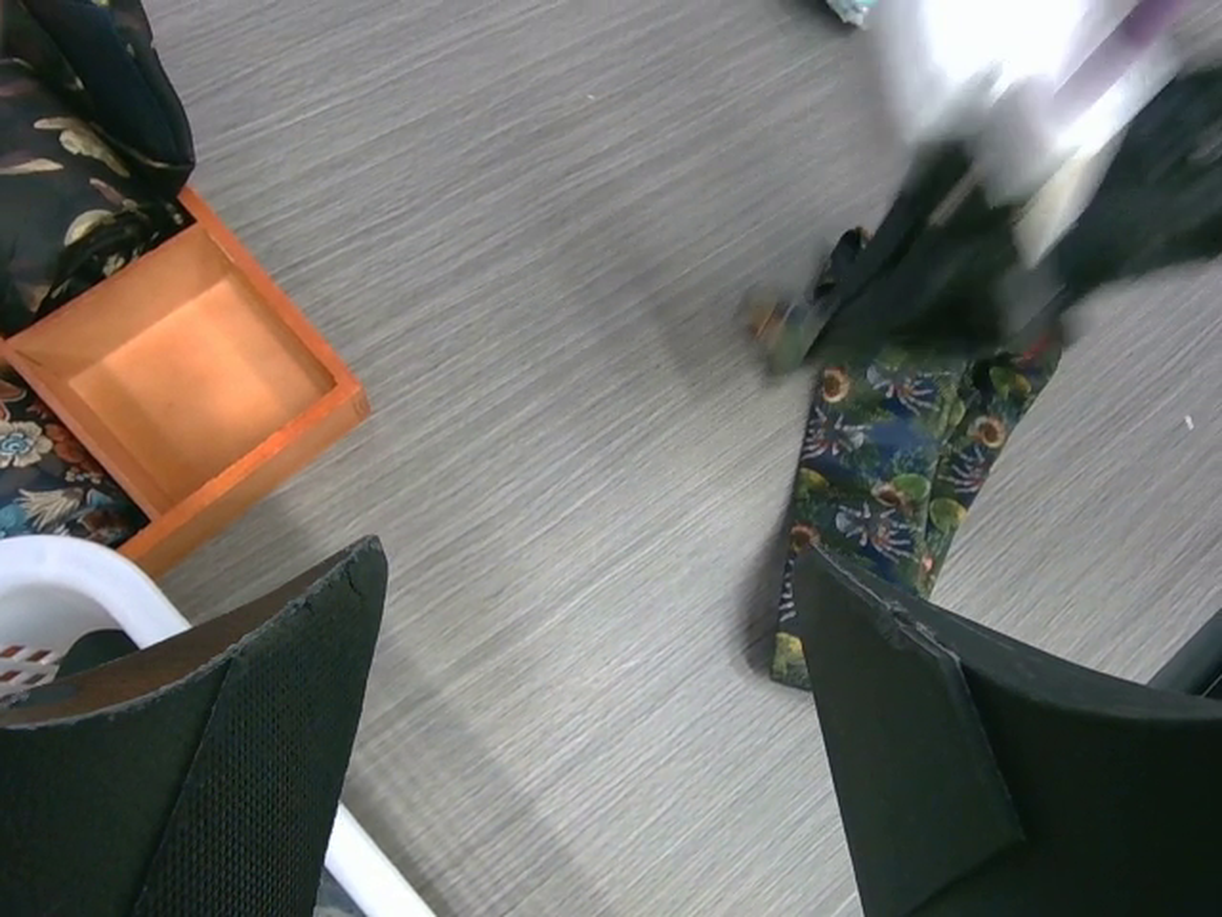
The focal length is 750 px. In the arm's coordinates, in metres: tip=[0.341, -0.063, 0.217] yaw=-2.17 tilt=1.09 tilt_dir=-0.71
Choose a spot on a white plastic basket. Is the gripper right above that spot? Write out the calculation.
White plastic basket: at (46, 608)
Going straight down, the gripper lands at: (508, 587)
Gap right in the image ≈ -0.144 m
Gap up in the image ≈ -0.010 m
Image right, in the arm's axes = (cos(yaw), sin(yaw)) = (cos(-2.17), sin(-2.17)) = (-0.564, -0.826)
Image up, in the arm's axes = (-sin(yaw), cos(yaw)) = (0.826, -0.564)
Move = gap right × image right + gap up × image up = -0.144 × (-0.564, -0.826) + (-0.010) × (0.826, -0.564) = (0.073, 0.125) m
Goal = tip + move = (0.341, -0.063) + (0.073, 0.125) = (0.414, 0.062) m
Distance to move = √(0.073² + 0.125²) = 0.145 m
Lined up (within 0.02 m)? 0.145 ≥ 0.02, so no
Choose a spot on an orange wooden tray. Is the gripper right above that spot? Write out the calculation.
Orange wooden tray: at (191, 373)
Going straight down, the gripper lands at: (508, 587)
Gap right in the image ≈ -0.140 m
Gap up in the image ≈ 0.090 m
Image right, in the arm's axes = (cos(yaw), sin(yaw)) = (cos(-2.17), sin(-2.17)) = (-0.564, -0.826)
Image up, in the arm's axes = (-sin(yaw), cos(yaw)) = (0.826, -0.564)
Move = gap right × image right + gap up × image up = -0.140 × (-0.564, -0.826) + 0.090 × (0.826, -0.564) = (0.153, 0.065) m
Goal = tip + move = (0.341, -0.063) + (0.153, 0.065) = (0.494, 0.002) m
Distance to move = √(0.153² + 0.065²) = 0.166 m
Lined up (within 0.02 m)? 0.166 ≥ 0.02, so no
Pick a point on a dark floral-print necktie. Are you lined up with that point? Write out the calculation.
Dark floral-print necktie: at (888, 469)
Going straight down, the gripper lands at: (508, 587)
Gap right in the image ≈ 0.190 m
Gap up in the image ≈ 0.060 m
Image right, in the arm's axes = (cos(yaw), sin(yaw)) = (cos(-2.17), sin(-2.17)) = (-0.564, -0.826)
Image up, in the arm's axes = (-sin(yaw), cos(yaw)) = (0.826, -0.564)
Move = gap right × image right + gap up × image up = 0.190 × (-0.564, -0.826) + 0.060 × (0.826, -0.564) = (-0.058, -0.191) m
Goal = tip + move = (0.341, -0.063) + (-0.058, -0.191) = (0.283, -0.254) m
Distance to move = √((-0.058)² + (-0.191)²) = 0.200 m
Lined up (within 0.02 m)? 0.200 ≥ 0.02, so no
